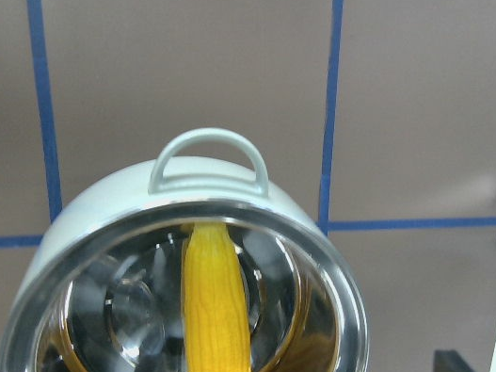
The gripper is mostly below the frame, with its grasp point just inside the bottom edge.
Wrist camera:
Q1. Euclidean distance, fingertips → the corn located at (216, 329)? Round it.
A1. 16 centimetres

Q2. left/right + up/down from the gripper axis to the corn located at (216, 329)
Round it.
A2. 4 centimetres to the left, 5 centimetres down

